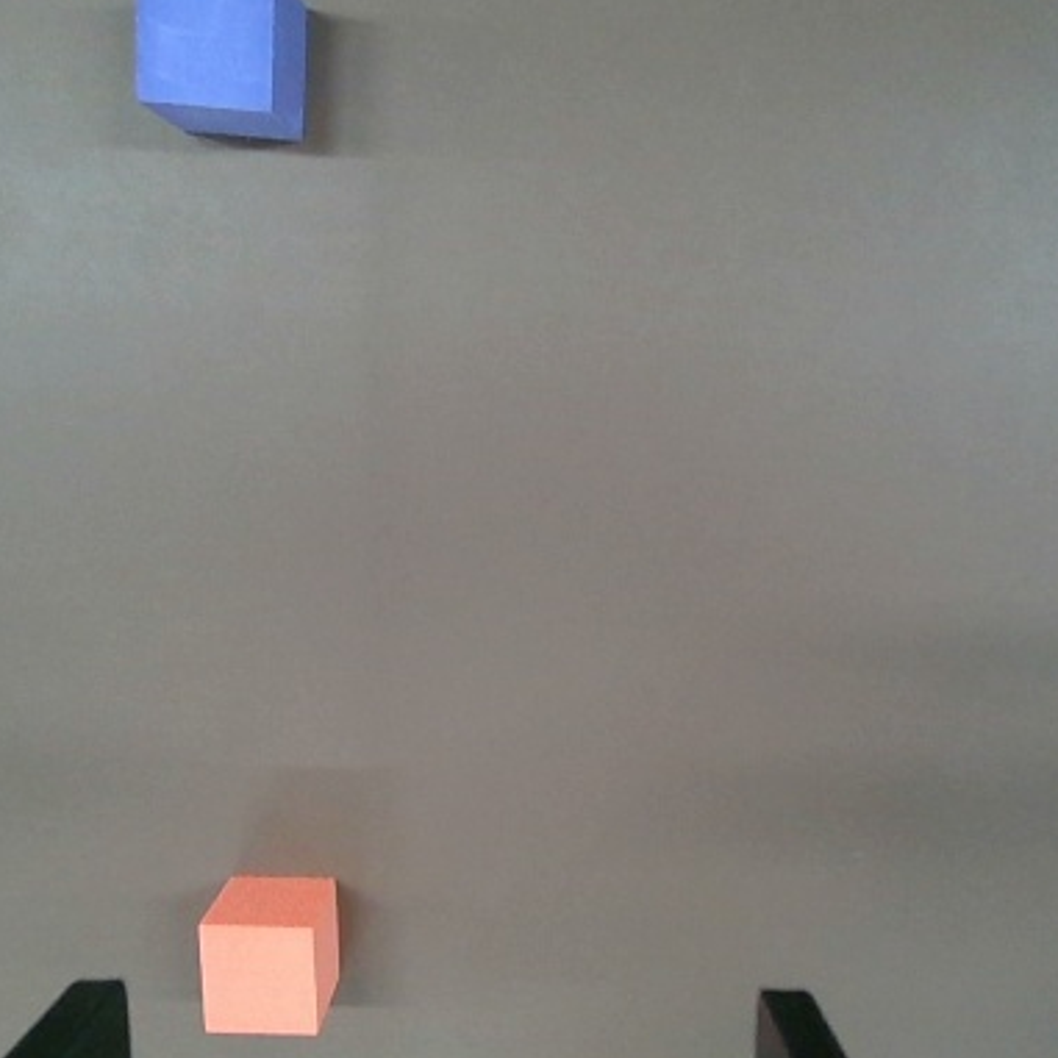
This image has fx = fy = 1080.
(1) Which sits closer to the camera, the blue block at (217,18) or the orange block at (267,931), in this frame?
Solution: The blue block.
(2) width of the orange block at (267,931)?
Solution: 7.2 cm.
